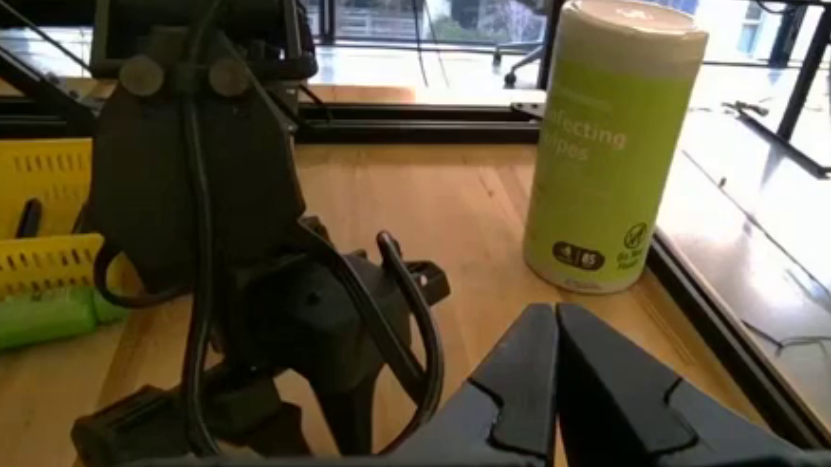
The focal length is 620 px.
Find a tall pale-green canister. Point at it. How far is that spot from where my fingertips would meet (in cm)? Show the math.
Where the fingertips would meet: at (563, 322), depth ~ 10.9 cm
Tall pale-green canister: at (628, 44), depth ~ 39.9 cm
Ahead = object depth - fingertip depth = 39.9 - 10.9 = 29.0 cm
Right of the fingertips ~ 7.0 cm
Down from the fingertips ~ -13.1 cm
Straight-line distance = sqrt(ahead**2 + right**2 + down**2) = sqrt(29.0**2 + 7.0**2 + (-13.1)**2) = 32.6 cm
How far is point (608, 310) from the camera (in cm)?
48.7
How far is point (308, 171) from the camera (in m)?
0.62
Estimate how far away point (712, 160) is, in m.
2.94
